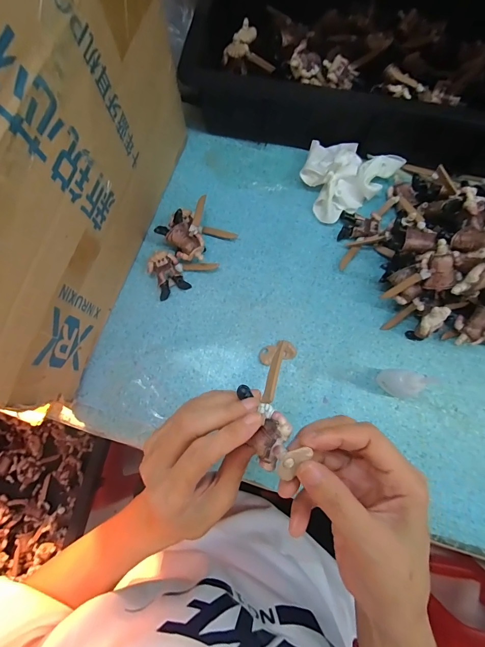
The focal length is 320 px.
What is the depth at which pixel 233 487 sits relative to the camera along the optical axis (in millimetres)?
220

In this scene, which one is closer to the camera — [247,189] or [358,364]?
[358,364]

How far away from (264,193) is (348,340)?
0.21 metres

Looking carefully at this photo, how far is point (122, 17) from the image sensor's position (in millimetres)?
239

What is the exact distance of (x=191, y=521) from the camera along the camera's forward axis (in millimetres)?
207

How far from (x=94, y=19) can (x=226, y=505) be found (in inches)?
13.25

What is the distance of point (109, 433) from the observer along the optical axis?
0.35 m

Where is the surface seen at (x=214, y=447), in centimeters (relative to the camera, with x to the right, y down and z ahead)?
(-1.6, 7.1, 18.6)

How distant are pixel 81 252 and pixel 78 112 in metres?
0.10

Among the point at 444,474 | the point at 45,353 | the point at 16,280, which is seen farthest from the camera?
the point at 444,474

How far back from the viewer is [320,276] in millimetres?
395

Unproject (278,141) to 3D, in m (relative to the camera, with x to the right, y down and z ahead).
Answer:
(0.048, -0.242, 0.430)

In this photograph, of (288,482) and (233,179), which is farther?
(233,179)

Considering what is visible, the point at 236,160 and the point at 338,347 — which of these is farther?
the point at 236,160

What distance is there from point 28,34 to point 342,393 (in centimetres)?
38.0

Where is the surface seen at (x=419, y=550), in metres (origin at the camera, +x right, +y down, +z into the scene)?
(0.096, 0.123, 0.175)

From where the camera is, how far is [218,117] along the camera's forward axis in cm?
41.7

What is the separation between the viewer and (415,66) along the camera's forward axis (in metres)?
0.45

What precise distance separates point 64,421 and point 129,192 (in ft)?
0.84

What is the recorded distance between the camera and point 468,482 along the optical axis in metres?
0.35

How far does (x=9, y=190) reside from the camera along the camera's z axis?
19.1 centimetres

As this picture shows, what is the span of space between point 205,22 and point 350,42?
202 mm

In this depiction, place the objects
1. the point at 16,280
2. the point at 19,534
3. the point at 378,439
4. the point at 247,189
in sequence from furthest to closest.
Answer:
the point at 19,534
the point at 247,189
the point at 16,280
the point at 378,439
